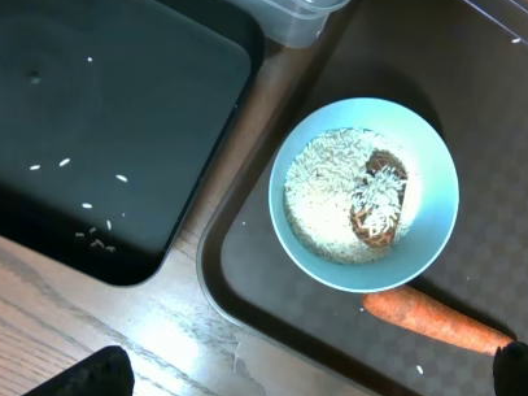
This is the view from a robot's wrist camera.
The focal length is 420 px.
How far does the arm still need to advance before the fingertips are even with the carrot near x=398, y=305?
Roughly 0.159 m.

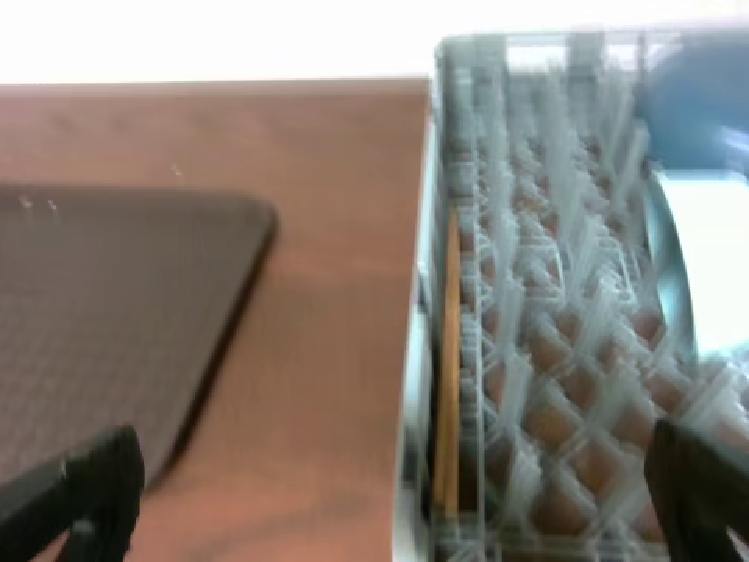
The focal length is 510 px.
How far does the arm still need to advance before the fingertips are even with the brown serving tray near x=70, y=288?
Roughly 0.324 m.

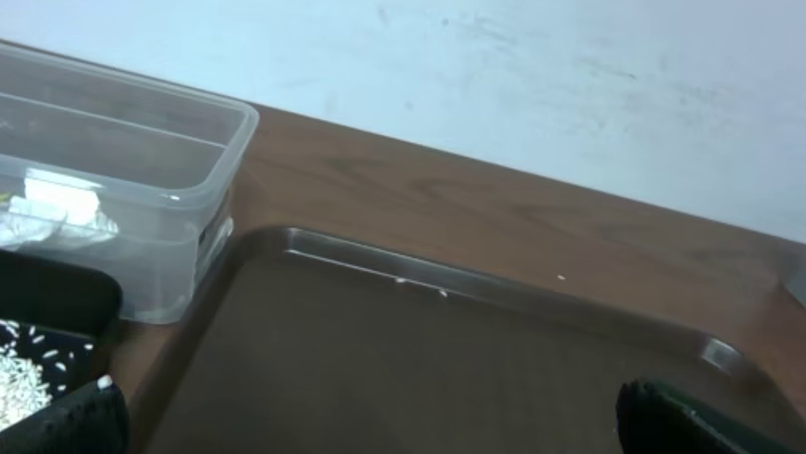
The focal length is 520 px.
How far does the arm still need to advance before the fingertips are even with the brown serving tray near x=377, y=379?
Roughly 0.167 m.

